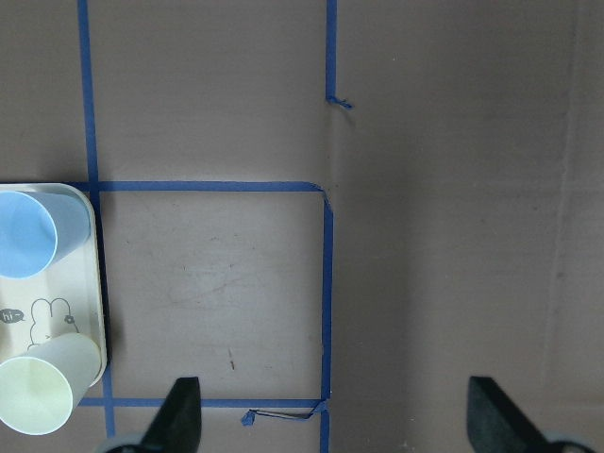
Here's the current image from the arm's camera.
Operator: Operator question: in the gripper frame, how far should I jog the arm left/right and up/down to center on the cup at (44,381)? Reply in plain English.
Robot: Shift 28.4 cm left and 13.4 cm down.
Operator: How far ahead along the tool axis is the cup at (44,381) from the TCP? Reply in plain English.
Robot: The cup at (44,381) is 27.7 cm ahead.
